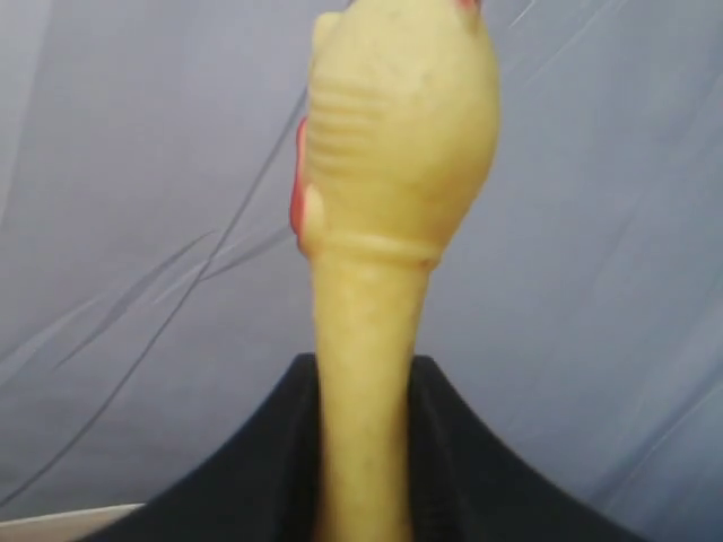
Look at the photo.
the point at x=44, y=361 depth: 14.3 in
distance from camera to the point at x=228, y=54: 12.8 in
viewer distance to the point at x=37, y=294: 13.5 in
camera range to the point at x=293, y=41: 13.3 in
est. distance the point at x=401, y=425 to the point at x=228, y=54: 11.4 in
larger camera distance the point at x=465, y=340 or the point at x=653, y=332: The point at x=653, y=332
